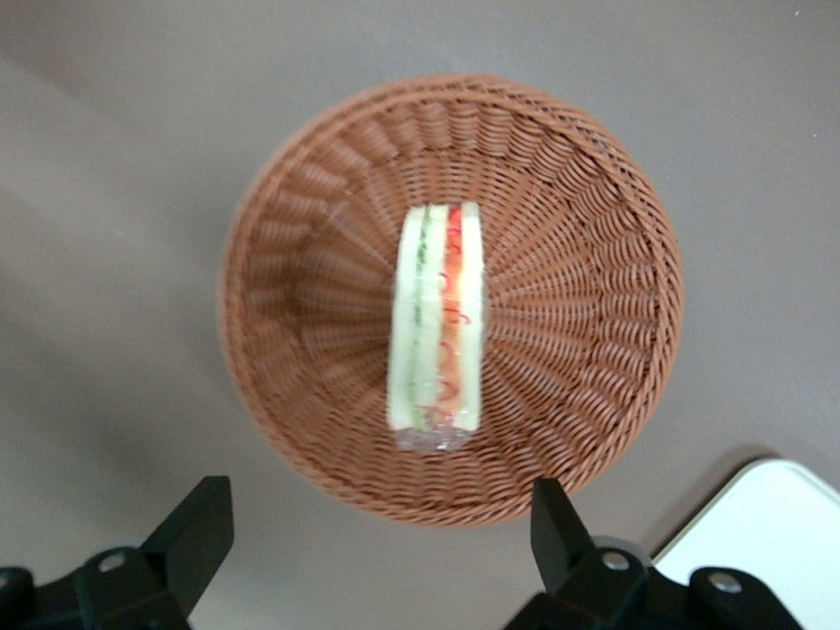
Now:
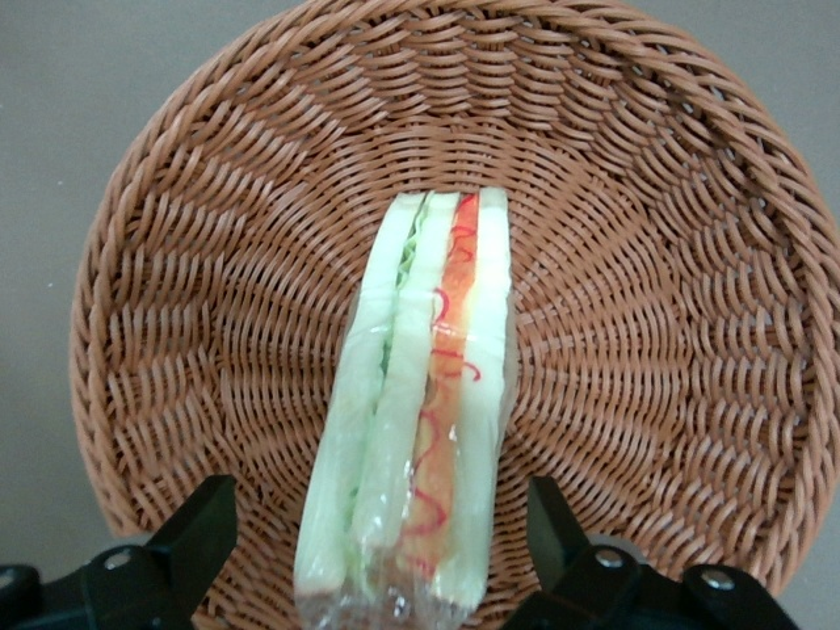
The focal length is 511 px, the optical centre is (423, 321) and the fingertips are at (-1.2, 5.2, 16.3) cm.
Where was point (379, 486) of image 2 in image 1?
[425, 379]
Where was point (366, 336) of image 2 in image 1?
[405, 304]
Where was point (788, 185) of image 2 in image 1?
[641, 197]
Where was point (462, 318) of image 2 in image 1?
[457, 289]
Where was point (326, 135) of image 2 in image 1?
[361, 171]
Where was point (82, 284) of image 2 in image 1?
[223, 281]
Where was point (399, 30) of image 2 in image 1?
[406, 112]
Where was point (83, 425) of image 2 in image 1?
[230, 366]
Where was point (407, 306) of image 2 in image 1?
[425, 285]
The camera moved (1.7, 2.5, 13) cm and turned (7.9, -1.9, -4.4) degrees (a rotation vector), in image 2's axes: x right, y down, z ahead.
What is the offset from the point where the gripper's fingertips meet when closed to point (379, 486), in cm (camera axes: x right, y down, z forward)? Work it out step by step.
Same point in image 1: (425, 379)
Lens distortion: small
With the camera's turn undone = (425, 379) rotated by (-7.9, 1.9, 4.4) degrees = (435, 453)
Parallax in x = 435 - 379 = 56 px
Pixels from centre = 435 - 423 = 12 px
Depth = (focal length * move right - pixels from centre * move ahead) / parallax = (511 * 1.7 - 12 * 13) / 56 = (868.7 - 156) / 56 = 712.7 / 56 = 12.7 cm
Right of the camera = (x - centre x) * depth / focal length = (379 - 423) * 12.7 / 511 = -1.1 cm
Down from the camera = (y - centre y) * depth / focal length = (486 - 321) * 12.7 / 511 = 4.1 cm
From the fingertips = (right, down, depth) - fingertips = (-1.1, 4.1, 12.7) - (-1.2, 5.2, 16.3) = (0.1, -1.1, -3.6) cm
Between the fingers? maybe
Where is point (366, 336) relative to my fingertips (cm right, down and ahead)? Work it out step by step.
Same point in image 1: (405, 304)
Lens distortion: small
With the camera's turn undone = (405, 304) rotated by (-7.9, 1.9, 4.4) degrees = (421, 374)
Parallax in x = 421 - 366 = 55 px
Pixels from centre = 421 - 423 = -2 px
Depth = (focal length * move right - pixels from centre * move ahead) / parallax = (511 * 1.7 - (-2) * 13) / 55 = (868.7 - (-26)) / 55 = 894.7 / 55 = 16.3 cm
Right of the camera = (x - centre x) * depth / focal length = (366 - 423) * 16.3 / 511 = -1.8 cm
Down from the camera = (y - centre y) * depth / focal length = (336 - 321) * 16.3 / 511 = 0.5 cm
From the fingertips = (right, down, depth) - fingertips = (-1.8, 0.5, 16.3) - (-1.2, 5.2, 16.3) = (-0.6, -4.7, 0.0) cm
Between the fingers? no
